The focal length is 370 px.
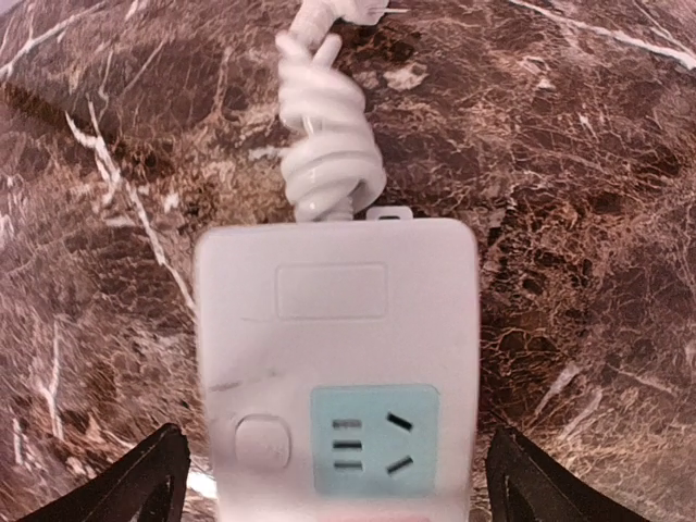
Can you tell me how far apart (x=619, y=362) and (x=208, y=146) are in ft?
0.609

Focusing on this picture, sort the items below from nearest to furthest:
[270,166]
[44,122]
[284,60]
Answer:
[284,60] → [270,166] → [44,122]

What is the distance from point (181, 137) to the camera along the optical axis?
150 millimetres

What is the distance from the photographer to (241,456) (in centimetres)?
10.2

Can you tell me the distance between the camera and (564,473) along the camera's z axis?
0.207ft

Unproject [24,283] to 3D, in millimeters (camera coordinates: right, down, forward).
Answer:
(-188, 13, 169)

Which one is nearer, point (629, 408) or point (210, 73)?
point (629, 408)

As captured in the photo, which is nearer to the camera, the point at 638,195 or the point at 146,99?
the point at 638,195

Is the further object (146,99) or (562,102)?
(146,99)

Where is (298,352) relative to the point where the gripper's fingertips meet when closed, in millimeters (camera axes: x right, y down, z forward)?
(-11, -27, 7)

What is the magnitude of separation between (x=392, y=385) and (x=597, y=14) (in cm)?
18.2

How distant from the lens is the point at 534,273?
11.8 cm

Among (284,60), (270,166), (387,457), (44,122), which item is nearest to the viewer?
(387,457)

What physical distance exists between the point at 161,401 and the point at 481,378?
0.130 meters

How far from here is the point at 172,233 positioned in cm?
14.7

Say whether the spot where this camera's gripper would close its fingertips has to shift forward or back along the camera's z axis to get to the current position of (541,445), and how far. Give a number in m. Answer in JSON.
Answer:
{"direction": "forward", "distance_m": 0.018}

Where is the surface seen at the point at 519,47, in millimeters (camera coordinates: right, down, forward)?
(75, -88, 124)

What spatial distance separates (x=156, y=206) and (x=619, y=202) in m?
0.190

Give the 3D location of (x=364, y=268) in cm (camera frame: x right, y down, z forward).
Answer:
(0.7, 0.2, 9.9)

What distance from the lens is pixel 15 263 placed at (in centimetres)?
17.2

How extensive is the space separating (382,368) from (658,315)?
11.2cm

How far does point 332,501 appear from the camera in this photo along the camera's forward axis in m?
0.096

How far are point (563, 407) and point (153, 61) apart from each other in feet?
0.795

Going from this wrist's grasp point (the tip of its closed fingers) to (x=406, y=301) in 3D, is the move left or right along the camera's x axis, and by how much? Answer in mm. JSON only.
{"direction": "right", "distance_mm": 17}

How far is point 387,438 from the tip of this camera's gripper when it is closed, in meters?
0.014

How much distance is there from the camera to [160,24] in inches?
6.38

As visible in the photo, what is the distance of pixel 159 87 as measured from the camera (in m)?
0.156
